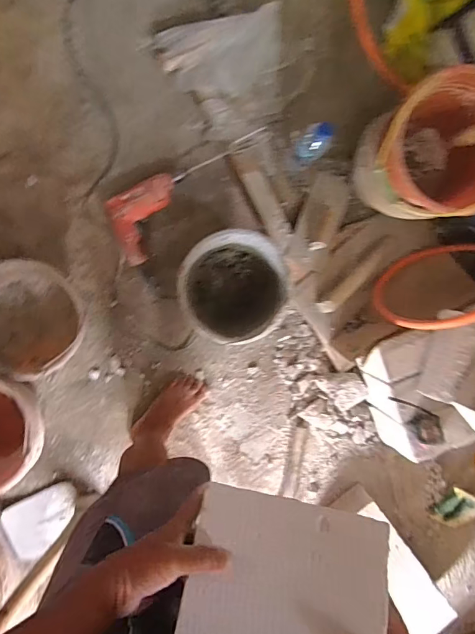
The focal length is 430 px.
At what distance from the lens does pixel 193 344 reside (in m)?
1.14

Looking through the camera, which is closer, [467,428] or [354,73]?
[467,428]

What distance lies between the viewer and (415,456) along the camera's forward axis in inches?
41.20

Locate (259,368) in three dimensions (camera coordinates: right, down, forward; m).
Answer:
(0.060, 0.139, 1.174)

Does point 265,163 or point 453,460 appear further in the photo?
point 453,460

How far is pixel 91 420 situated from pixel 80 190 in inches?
23.12

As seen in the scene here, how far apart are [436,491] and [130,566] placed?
1104 mm

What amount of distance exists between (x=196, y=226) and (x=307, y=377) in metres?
0.51

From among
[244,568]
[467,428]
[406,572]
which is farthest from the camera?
[406,572]

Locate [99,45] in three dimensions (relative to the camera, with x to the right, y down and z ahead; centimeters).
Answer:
(-34.0, -66.7, 102.8)

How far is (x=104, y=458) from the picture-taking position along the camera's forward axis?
44.30 inches

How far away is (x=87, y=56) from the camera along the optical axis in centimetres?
102.4

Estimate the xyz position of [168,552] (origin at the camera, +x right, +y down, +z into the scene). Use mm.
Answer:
(-70, 236, 435)

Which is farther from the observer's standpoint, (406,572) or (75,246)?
(406,572)

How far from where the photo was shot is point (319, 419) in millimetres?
1199

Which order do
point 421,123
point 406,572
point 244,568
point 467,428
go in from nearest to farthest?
1. point 244,568
2. point 421,123
3. point 467,428
4. point 406,572

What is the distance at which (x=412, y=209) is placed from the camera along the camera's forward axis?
2.950ft

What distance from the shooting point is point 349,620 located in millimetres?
427

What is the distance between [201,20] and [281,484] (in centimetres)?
124.3

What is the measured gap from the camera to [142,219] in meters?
1.05

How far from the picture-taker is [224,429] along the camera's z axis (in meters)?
1.17

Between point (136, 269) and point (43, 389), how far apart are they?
1.258 ft

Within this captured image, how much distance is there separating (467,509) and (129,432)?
1.01 metres
